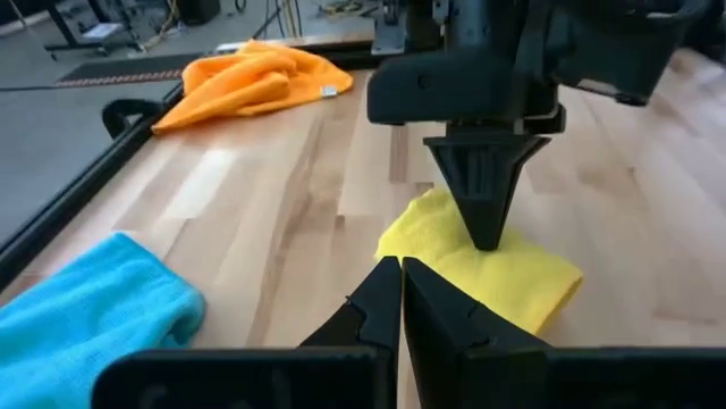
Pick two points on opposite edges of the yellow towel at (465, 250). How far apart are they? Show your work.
Physical size: about 11.5 cm
Opposite edges: (398, 218), (567, 300)
Apparent size = sqrt((567 - 398)^2 + (300 - 218)^2) = 188 px
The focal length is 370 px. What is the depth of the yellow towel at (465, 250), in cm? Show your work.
Distance from the camera = focal length * physical size / apparent size = 370 * 11.5 / 188 = 22.6 cm
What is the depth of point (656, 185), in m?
0.313
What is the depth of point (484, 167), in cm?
20.9
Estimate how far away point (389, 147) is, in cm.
40.0
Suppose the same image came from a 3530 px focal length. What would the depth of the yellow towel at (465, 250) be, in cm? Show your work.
Distance from the camera = focal length * physical size / apparent size = 3530 * 11.5 / 188 = 215.9 cm
